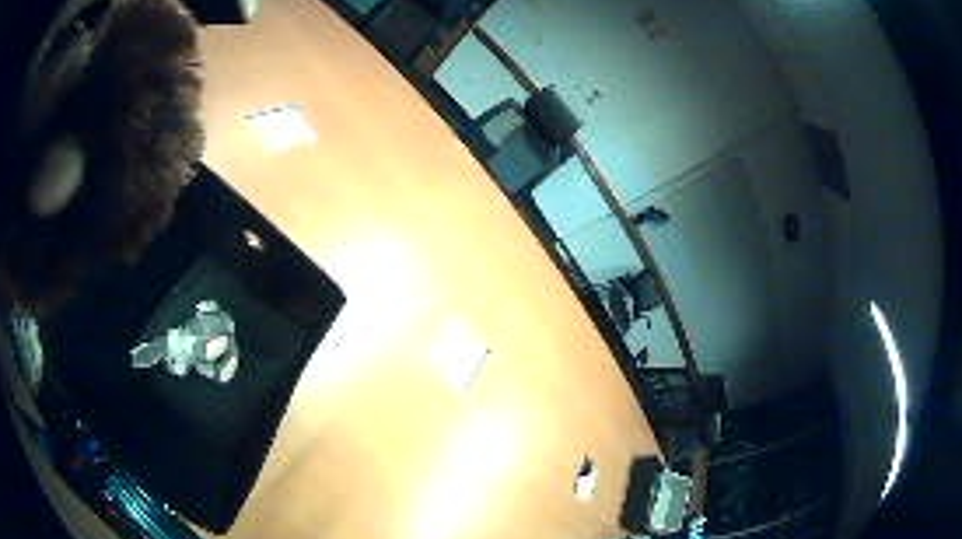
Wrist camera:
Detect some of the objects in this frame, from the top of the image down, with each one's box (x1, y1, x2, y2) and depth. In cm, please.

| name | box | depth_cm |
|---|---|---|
| black office chair | [476, 88, 581, 196] | 123.4 |
| black office chair | [605, 270, 661, 332] | 260.3 |

